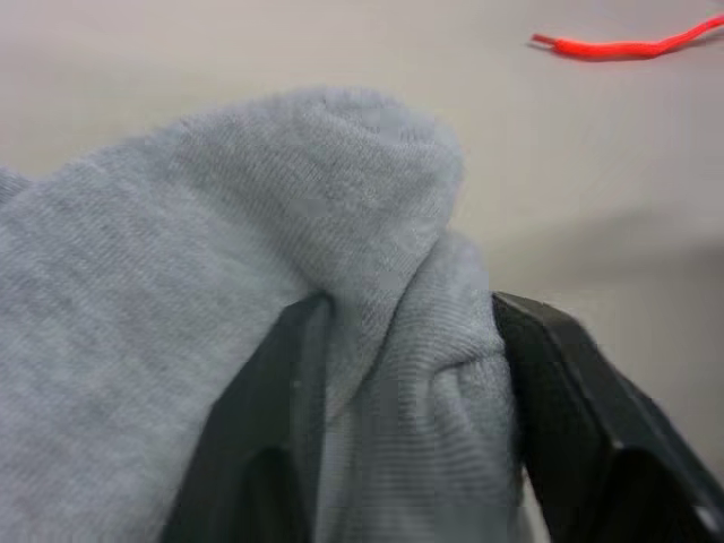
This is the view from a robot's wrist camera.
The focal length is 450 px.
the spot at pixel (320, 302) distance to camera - 8.5 centimetres
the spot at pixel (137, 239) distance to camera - 8.7 centimetres
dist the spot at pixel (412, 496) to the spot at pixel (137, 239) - 6.9 centimetres
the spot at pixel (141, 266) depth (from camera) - 8.5 centimetres
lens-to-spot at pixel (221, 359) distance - 8.2 centimetres
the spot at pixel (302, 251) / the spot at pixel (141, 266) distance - 3.1 centimetres
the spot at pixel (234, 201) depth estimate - 9.4 centimetres
